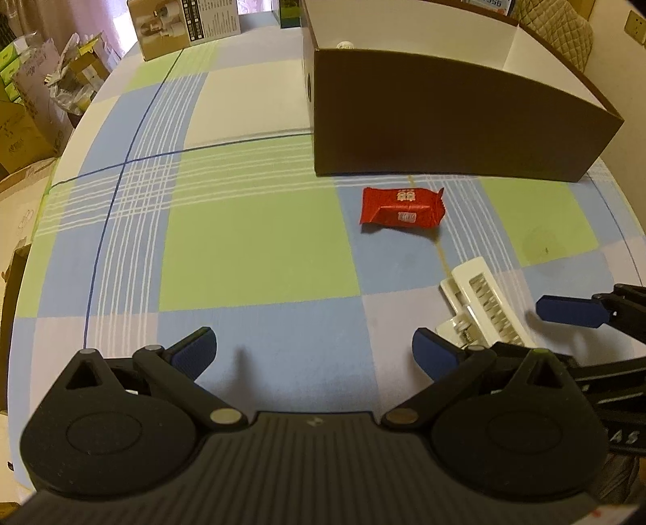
nearest to cam (point 563,181|point 231,66): Point 563,181
point 300,297 depth: 20.7 cm
further back: point 169,384 or point 569,173: Point 569,173
